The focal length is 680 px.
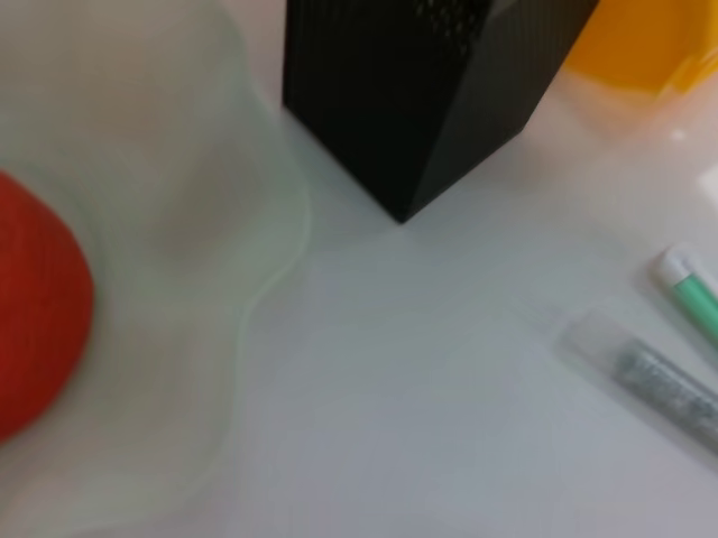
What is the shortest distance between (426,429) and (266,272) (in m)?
0.077

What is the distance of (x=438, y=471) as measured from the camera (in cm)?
22.2

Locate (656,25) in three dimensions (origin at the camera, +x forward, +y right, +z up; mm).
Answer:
(236, 104, 85)

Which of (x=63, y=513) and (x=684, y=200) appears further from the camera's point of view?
(x=684, y=200)

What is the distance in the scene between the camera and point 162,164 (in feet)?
0.822

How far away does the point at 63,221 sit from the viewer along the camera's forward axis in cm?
23.6

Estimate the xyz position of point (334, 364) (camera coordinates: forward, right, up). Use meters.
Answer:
(0.231, -0.006, -0.032)

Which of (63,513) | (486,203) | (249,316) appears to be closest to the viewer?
(63,513)

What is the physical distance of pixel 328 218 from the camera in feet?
0.831

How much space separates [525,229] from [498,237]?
12 mm

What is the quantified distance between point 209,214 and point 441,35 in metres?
0.110

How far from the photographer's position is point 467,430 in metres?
0.229

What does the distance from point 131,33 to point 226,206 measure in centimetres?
8.2

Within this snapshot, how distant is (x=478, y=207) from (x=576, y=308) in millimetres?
52

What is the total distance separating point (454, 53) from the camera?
0.177 metres

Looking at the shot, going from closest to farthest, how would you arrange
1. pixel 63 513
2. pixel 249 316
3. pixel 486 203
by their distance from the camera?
pixel 63 513
pixel 249 316
pixel 486 203

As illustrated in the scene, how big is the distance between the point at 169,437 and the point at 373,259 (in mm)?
92

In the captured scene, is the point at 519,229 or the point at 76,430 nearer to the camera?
the point at 76,430

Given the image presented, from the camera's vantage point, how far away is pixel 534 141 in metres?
0.280

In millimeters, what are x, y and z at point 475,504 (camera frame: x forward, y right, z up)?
(219, 39, -74)

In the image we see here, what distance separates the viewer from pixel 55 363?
200mm

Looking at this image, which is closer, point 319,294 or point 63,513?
point 63,513

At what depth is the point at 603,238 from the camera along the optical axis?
26.6cm
